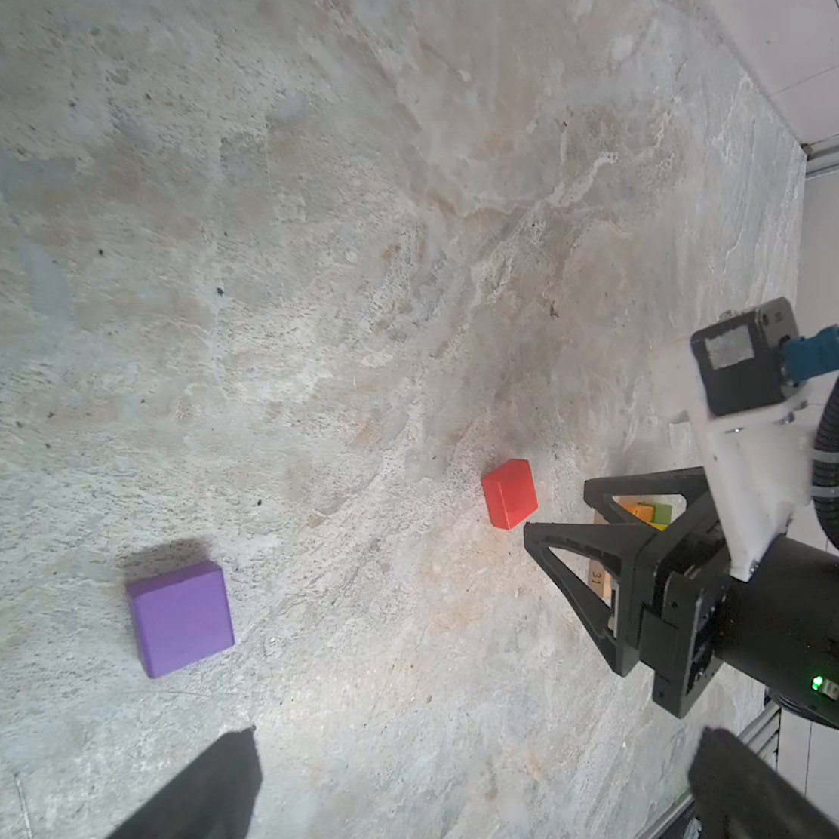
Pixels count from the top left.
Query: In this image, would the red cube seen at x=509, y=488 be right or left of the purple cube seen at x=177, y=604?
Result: right
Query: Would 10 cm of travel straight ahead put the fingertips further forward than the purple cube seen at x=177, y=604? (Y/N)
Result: Y
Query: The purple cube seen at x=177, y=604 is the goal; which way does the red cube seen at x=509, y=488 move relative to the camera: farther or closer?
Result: closer
